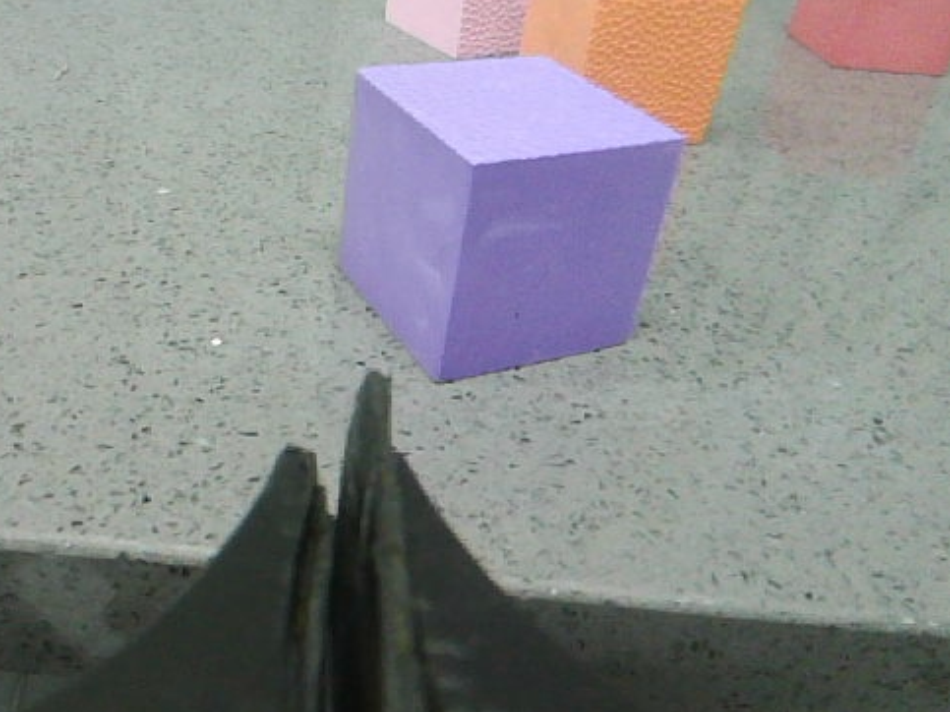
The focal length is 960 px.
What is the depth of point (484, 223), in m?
0.215
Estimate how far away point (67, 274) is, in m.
0.263
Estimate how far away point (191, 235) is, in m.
0.289
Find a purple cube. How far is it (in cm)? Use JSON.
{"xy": [504, 215], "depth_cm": 21.6}
